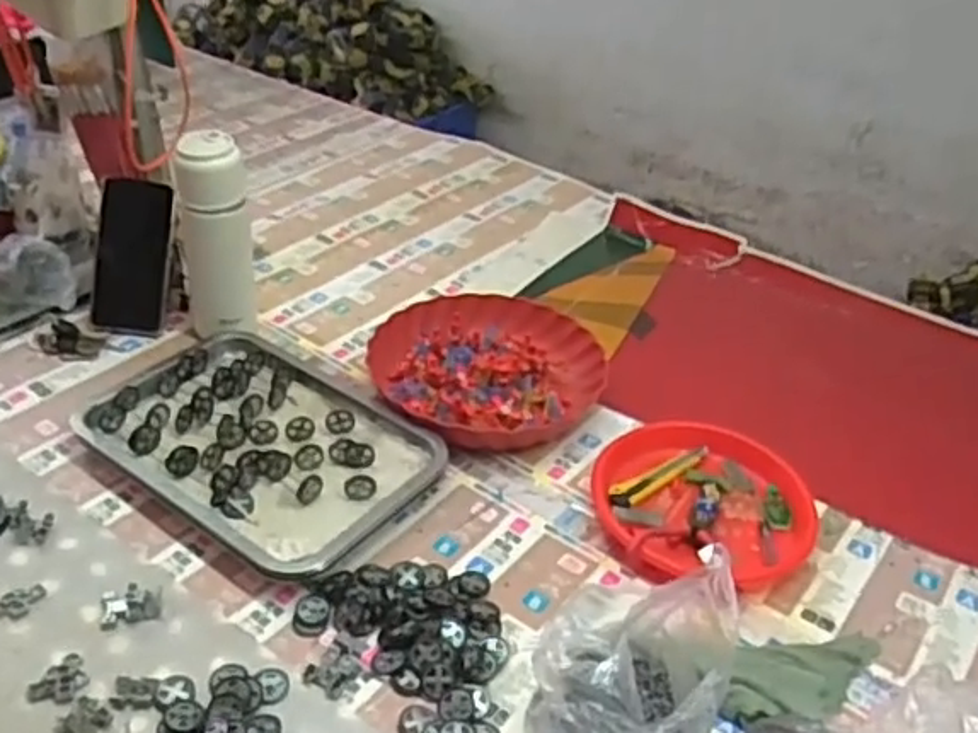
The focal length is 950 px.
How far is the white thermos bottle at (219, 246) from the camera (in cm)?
98.3
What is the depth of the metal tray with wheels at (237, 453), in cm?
89.2
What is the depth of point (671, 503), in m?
0.865
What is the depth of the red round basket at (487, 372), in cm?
99.9
